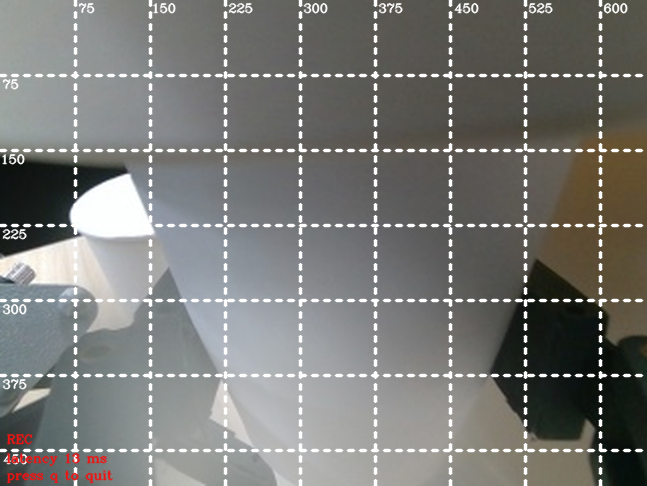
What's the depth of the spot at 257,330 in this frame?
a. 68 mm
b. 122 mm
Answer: a. 68 mm
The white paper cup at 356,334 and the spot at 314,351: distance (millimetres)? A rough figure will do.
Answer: 7 mm
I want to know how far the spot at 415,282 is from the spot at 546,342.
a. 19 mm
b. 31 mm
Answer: b. 31 mm
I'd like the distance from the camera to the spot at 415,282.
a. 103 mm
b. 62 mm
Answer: b. 62 mm
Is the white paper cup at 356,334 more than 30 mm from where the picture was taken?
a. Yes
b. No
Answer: a. Yes
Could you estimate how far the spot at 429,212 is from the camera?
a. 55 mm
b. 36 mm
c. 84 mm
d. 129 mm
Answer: a. 55 mm
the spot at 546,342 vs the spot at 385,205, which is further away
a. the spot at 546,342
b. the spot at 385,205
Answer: a. the spot at 546,342
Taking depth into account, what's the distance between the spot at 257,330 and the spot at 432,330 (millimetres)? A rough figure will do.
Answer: 27 mm
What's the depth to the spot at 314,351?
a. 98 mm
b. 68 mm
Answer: b. 68 mm
